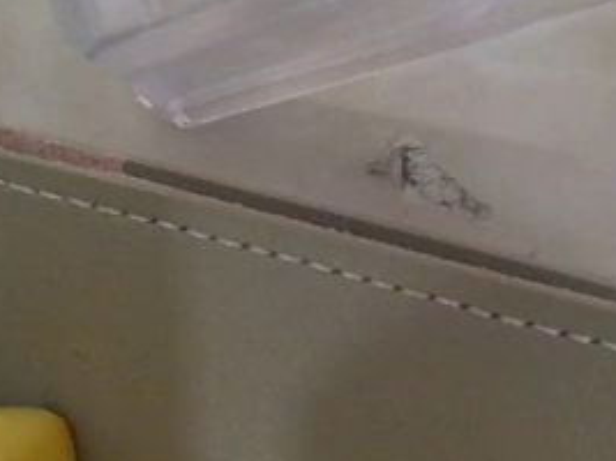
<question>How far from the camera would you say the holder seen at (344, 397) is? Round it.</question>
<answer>3 in</answer>
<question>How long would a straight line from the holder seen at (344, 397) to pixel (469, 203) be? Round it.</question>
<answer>1 in</answer>
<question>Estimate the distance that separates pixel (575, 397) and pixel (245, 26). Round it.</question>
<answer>2 in</answer>
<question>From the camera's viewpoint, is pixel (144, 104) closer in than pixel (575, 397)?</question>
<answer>no</answer>
